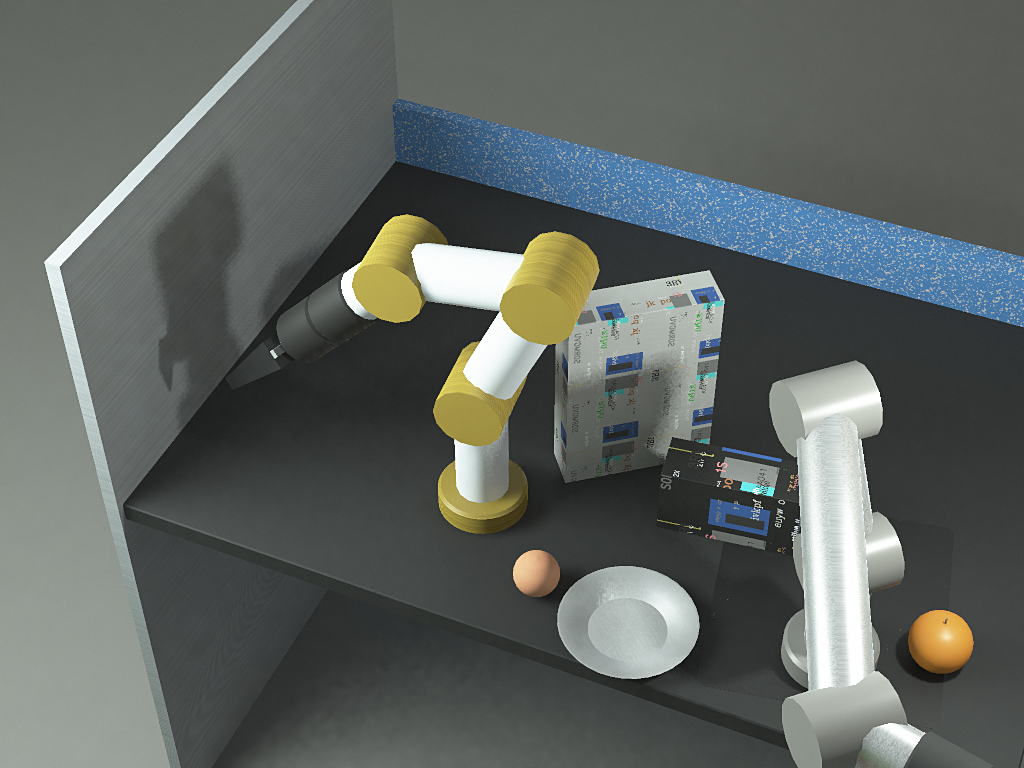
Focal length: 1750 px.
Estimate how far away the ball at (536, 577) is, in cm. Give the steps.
True size ~ 5.5 cm
Endpoints: (536, 550), (536, 596)
Size in pixels = 596 - 550 = 46 px
Depth = focal length * true size / size in pixels = 1750 * 5.5 / 46 = 209.2 cm
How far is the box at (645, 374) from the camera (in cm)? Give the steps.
True size ~ 20.4 cm
Endpoints: (555, 390), (717, 362)
Size in pixels = sqrt((717 - 555)**2 + (390 - 362)**2) = 164 px
Depth = focal length * true size / size in pixels = 1750 * 20.4 / 164 = 217.7 cm
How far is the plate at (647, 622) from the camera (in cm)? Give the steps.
True size ~ 16.7 cm
Endpoints: (557, 622), (698, 622)
Size in pixels = 698 - 557 = 141 px
Depth = focal length * true size / size in pixels = 1750 * 16.7 / 141 = 207.3 cm
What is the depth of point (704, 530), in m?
2.184
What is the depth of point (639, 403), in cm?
219.2
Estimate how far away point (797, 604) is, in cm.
211.6
